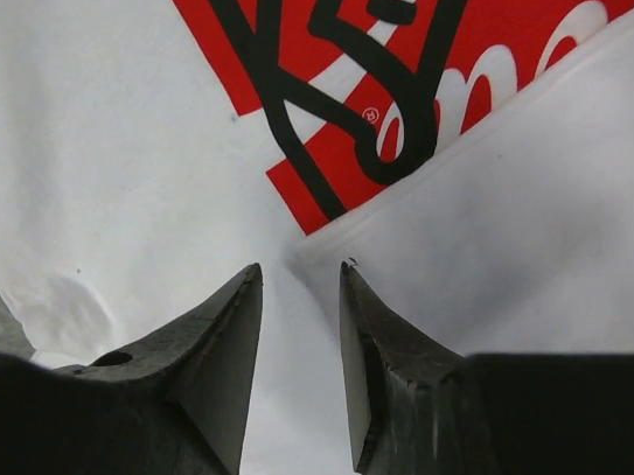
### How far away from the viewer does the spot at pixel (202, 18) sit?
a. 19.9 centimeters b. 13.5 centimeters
b

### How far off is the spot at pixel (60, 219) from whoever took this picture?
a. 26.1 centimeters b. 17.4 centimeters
b

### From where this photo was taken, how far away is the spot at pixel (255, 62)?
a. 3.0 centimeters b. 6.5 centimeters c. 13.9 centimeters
c

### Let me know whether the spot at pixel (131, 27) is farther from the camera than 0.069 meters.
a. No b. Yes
b

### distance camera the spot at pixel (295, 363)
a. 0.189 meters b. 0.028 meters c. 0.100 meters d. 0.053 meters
a

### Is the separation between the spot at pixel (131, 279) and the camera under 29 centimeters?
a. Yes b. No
a

